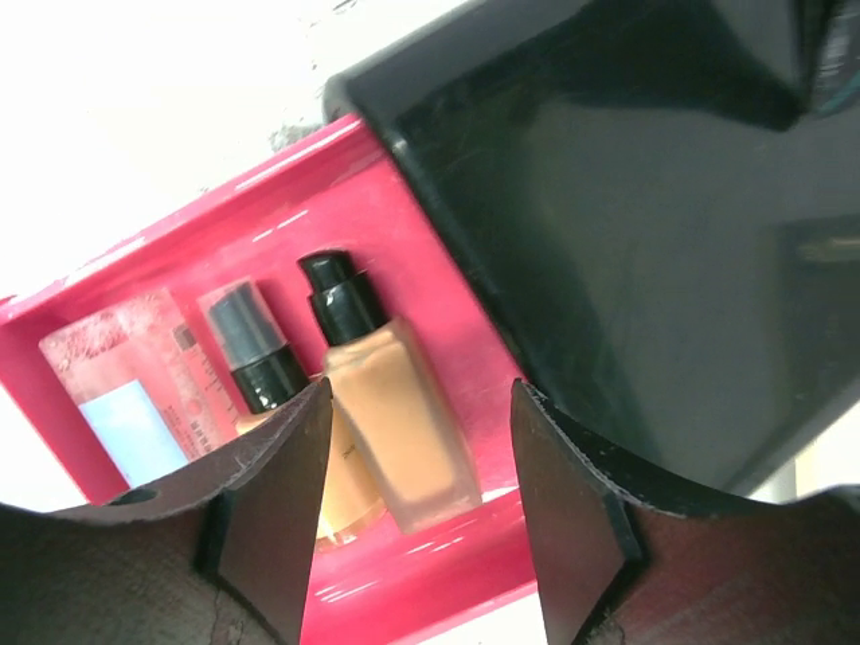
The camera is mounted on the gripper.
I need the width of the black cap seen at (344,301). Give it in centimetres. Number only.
2.2
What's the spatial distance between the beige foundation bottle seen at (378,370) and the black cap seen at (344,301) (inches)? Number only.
1.0
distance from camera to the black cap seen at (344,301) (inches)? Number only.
7.0
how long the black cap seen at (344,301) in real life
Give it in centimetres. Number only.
3.3
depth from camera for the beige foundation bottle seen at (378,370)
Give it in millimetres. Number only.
173
